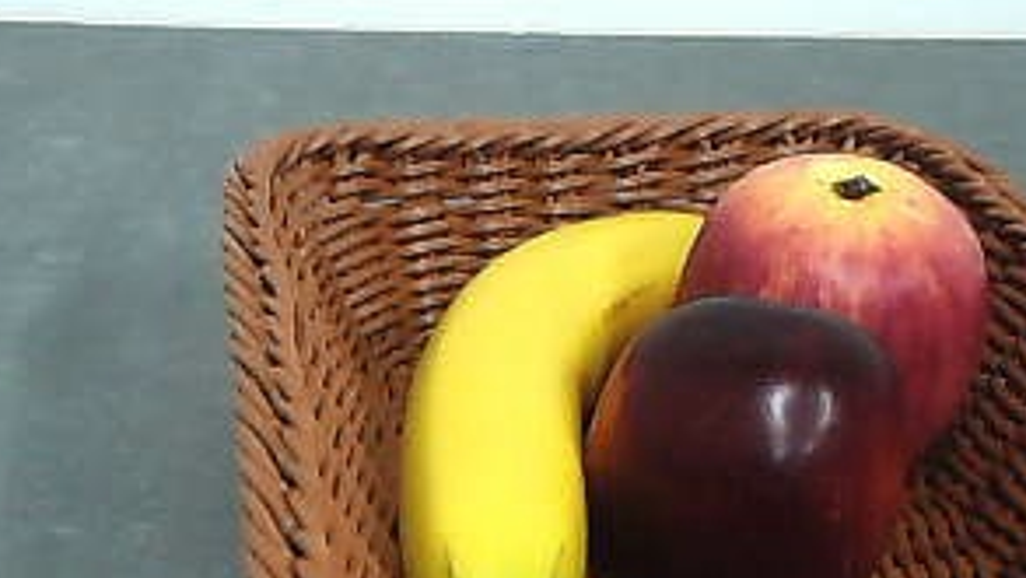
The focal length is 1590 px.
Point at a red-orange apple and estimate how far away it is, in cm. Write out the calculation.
Position in the image: (838, 232)
Edges: (727, 190), (979, 355)
Size in the image = √((979 - 727)² + (355 - 190)²) = 301 px
Real size ≈ 6.7 cm
Distance = focal length × real size / size in the image = 1590 × 6.7 / 301 = 35.4 cm
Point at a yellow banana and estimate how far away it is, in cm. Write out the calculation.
Position in the image: (513, 366)
Edges: (408, 404), (578, 457)
Size in the image = √((578 - 408)² + (457 - 404)²) = 178 px
Real size ≈ 3.9 cm
Distance = focal length × real size / size in the image = 1590 × 3.9 / 178 = 34.8 cm
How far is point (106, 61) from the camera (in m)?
0.677
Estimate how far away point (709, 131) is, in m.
0.430
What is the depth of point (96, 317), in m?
0.470
